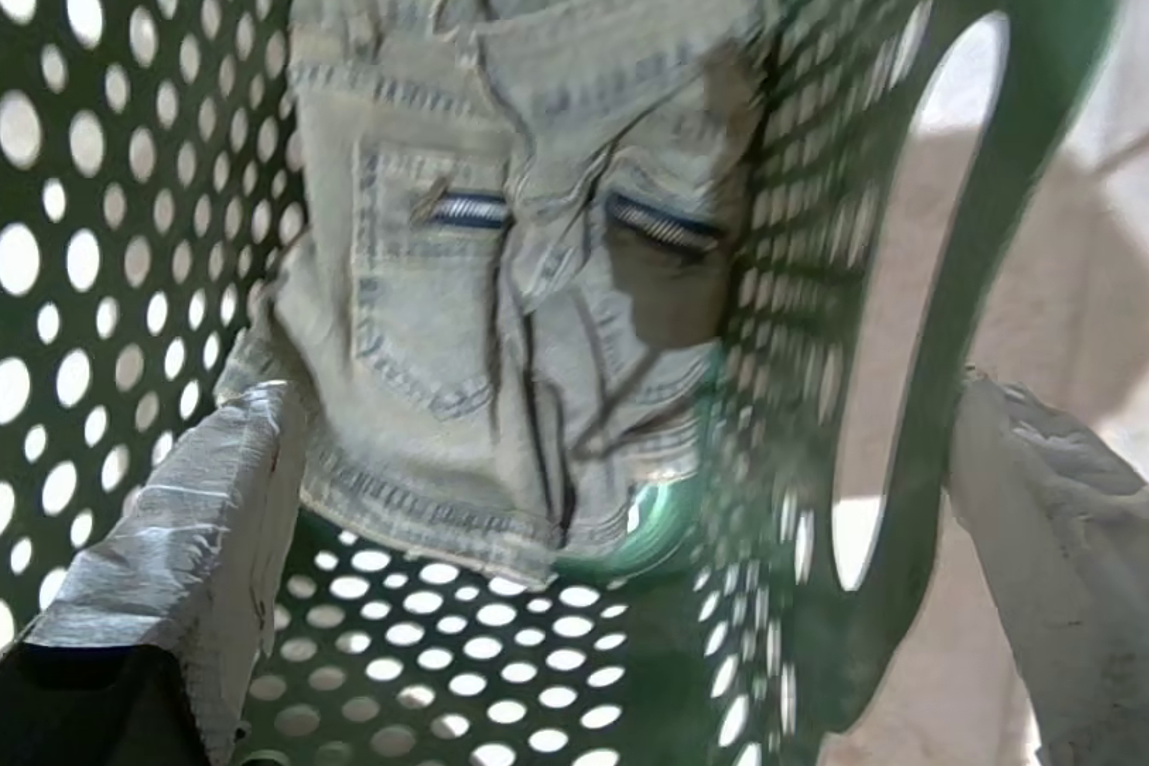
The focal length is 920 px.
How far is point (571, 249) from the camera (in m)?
0.438
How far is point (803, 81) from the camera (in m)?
0.333
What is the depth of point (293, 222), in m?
0.444
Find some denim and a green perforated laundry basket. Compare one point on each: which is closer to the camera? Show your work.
Denim: pixel (485, 320), depth ≈ 43.2 cm
Green perforated laundry basket: pixel (523, 761), depth ≈ 33.4 cm
Compare the depths: 33.4 < 43.2
Closer: green perforated laundry basket
